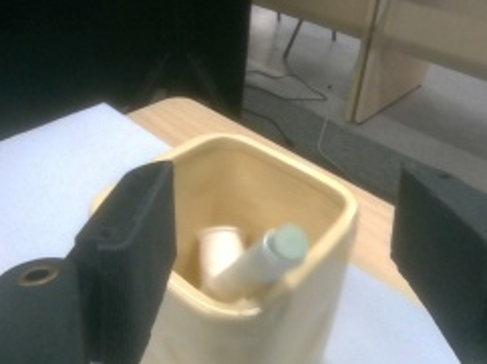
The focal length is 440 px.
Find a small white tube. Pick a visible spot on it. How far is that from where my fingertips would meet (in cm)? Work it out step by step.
Where the fingertips would meet: at (281, 188), depth ≈ 11.2 cm
Small white tube: at (274, 256), depth ≈ 12.0 cm
Forward = object depth - fingertip depth = 12.0 - 11.2 = 0.8 cm
Right of the fingertips ≈ -0.1 cm
Down from the fingertips ≈ 1.9 cm
Straight-line distance = √(forward² + right² + down²) = √(0.8² + (-0.1)² + 1.9²) = 2.1 cm
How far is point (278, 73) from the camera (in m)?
2.12
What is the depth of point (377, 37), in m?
1.55
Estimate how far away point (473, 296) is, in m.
0.07
